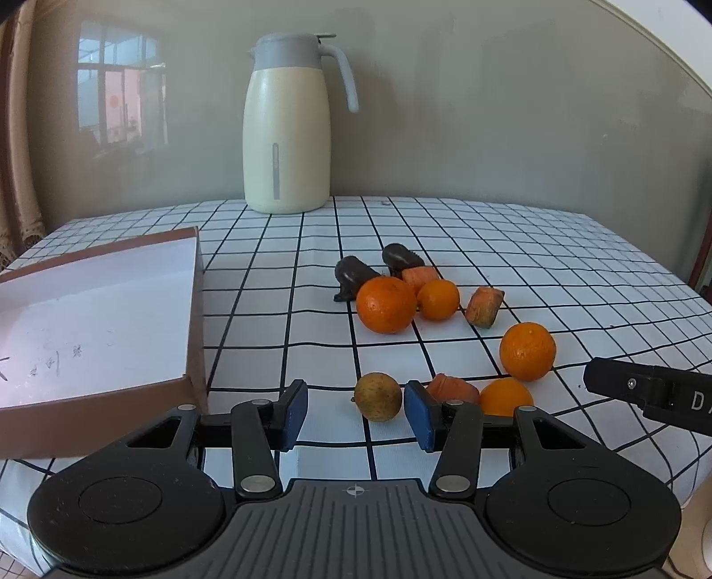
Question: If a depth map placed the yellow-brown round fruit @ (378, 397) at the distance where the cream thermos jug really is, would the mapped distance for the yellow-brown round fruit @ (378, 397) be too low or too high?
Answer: Too high.

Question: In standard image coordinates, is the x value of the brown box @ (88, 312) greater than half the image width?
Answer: No.

